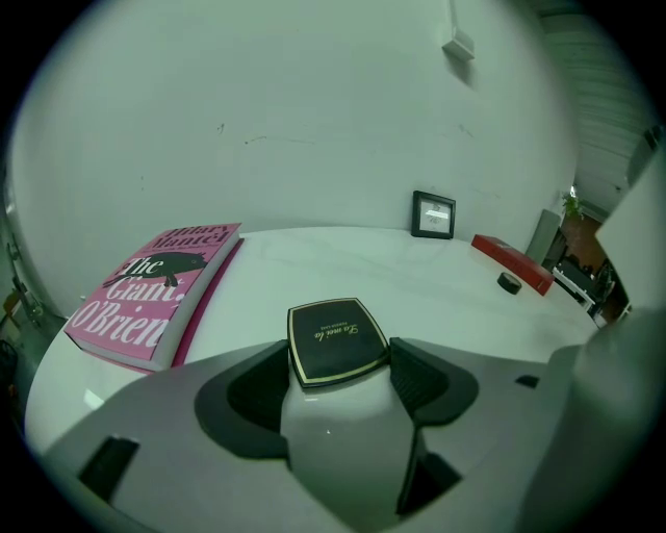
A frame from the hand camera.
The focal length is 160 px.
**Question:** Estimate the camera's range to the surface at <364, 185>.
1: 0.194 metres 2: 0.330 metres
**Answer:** 2

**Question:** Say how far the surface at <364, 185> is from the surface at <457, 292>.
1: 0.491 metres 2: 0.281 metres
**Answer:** 2

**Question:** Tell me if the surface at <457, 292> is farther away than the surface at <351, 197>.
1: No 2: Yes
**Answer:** 1

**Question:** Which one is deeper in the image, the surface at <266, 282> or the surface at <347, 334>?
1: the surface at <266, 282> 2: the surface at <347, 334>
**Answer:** 1

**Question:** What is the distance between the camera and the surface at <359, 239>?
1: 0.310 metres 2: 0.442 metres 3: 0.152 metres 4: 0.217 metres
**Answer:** 1

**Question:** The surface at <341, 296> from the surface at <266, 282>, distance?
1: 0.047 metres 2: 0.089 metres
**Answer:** 2

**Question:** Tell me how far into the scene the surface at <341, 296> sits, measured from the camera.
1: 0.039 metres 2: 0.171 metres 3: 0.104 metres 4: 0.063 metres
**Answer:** 2

